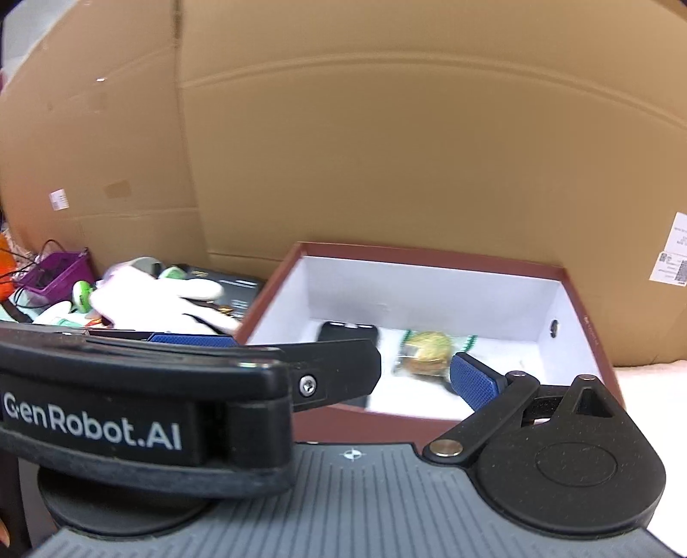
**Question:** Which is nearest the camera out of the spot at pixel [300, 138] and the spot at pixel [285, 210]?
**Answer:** the spot at pixel [300, 138]

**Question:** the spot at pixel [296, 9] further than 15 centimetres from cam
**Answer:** yes

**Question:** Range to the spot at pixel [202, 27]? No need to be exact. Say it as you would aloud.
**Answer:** twenty-four centimetres

